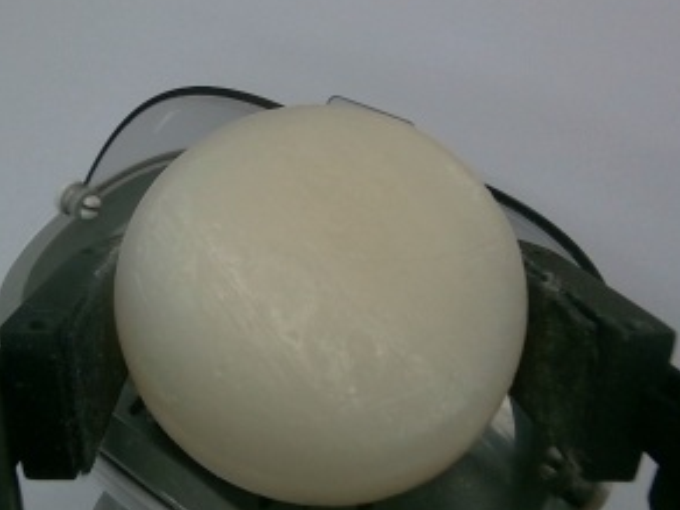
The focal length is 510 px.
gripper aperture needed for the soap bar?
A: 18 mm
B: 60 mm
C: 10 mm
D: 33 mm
B

